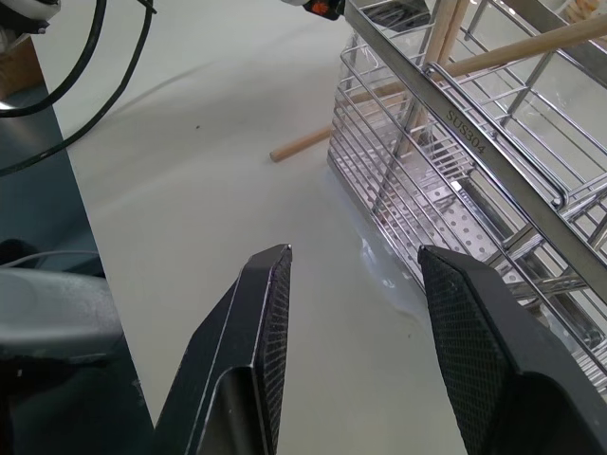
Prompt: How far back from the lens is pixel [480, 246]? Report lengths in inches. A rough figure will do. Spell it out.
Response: ten inches

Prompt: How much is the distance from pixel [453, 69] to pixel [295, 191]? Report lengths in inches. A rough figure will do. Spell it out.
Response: six inches

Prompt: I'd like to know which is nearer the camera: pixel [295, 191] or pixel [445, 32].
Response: pixel [445, 32]

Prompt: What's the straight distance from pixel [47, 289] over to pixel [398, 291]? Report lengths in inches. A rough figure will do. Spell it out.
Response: fifteen inches

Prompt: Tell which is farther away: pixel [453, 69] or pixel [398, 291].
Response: pixel [398, 291]

